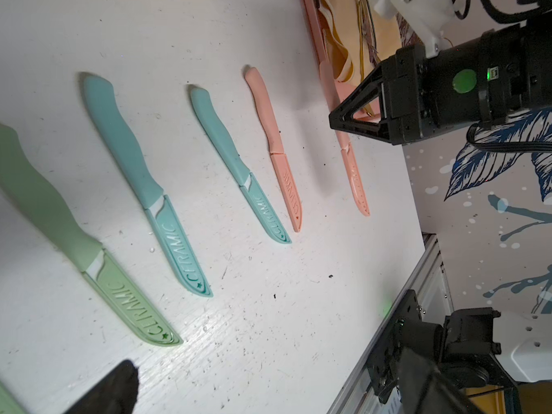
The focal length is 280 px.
- the green knife near (216, 131) in-plane TCP correction (millimetres; positive means right and up): -48, 38
- fingers to the green knife near (216, 131) forward along the approach axis (millimetres): 189
